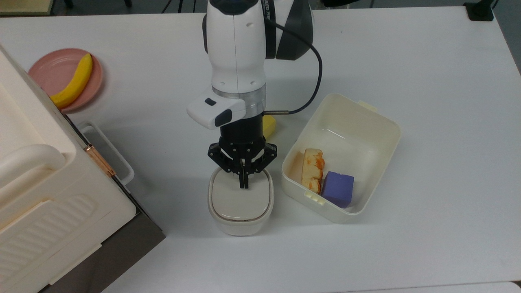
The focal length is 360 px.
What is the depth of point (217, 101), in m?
0.555
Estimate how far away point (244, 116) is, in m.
0.575
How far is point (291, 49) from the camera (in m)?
0.598
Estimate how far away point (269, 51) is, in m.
0.604
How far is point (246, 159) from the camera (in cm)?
66.0
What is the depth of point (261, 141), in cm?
64.3
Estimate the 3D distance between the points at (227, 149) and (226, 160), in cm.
4.7
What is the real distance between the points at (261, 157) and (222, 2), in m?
0.294
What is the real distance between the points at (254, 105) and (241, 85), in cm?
4.3
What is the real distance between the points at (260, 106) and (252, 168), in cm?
14.9
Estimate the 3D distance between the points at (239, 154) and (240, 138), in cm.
6.1
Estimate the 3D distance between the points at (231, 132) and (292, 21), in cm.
20.3
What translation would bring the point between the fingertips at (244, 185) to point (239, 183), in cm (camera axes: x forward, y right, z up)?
-1.2, -1.0, 0.4
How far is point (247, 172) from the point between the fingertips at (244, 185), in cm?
4.6
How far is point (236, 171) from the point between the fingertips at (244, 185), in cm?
4.9
